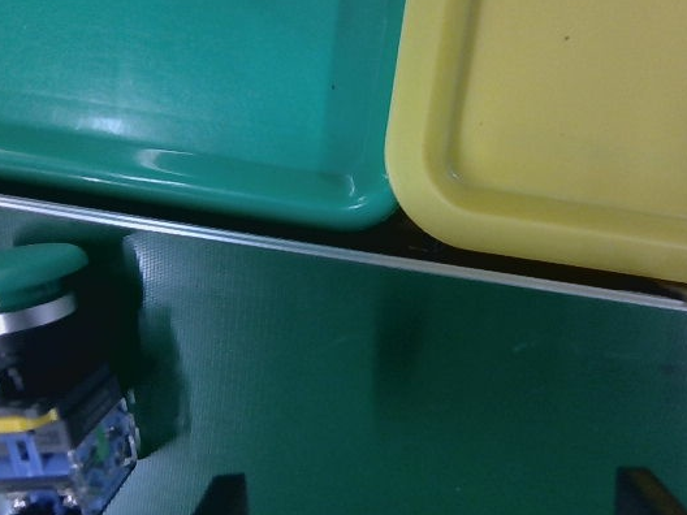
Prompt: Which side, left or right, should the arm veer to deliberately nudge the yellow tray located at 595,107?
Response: Right.

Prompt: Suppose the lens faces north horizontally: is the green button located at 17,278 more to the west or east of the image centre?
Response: West.

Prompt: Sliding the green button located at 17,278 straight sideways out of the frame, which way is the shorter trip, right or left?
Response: Left.

